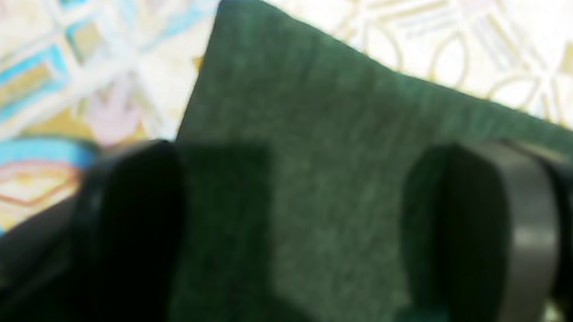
In three-dimensional space, how far apart are the surface at (461, 4) and the shirt at (321, 144)? Use cm. Just the number. 4.2
In three-dimensional space, how far apart are the surface at (285, 218) and the surface at (335, 286)? Use cm. Just the number. 1.5
In three-dimensional space, how far apart are the surface at (316, 220) and the surface at (444, 33)? Use cm. Just the number. 4.8
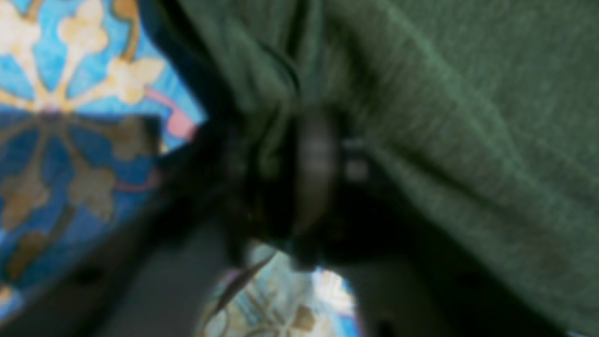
In three-dimensional space, how far apart are the surface at (243, 142) and the fabric at (505, 106)? Use cm. Just the number. 9.3
In three-dimensional space, how far apart are the surface at (476, 3) and the surface at (318, 211)? Use cm. Just the number. 8.9
In three-dimensional space, how far apart are the surface at (449, 106) and the surface at (168, 80)? Use cm. Just the number. 8.6
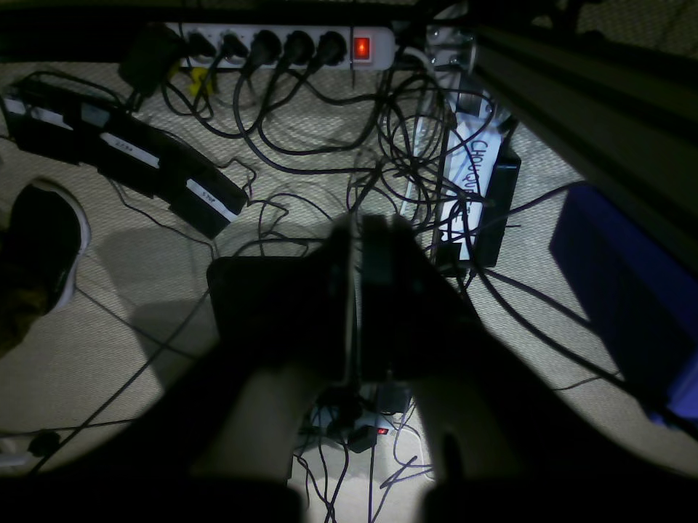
In three-dimensional space, how far apart are the power strip at (278, 45) and the surface at (261, 102)? Use cm. Just the number. 16.5
In three-dimensional space, how far apart are the surface at (584, 386) and the surface at (613, 410)? Use cm. Just the number. 12.8
In three-dimensional space, how far apart are the surface at (167, 132) and the surface at (308, 202)? Use cm. Just the number. 25.9
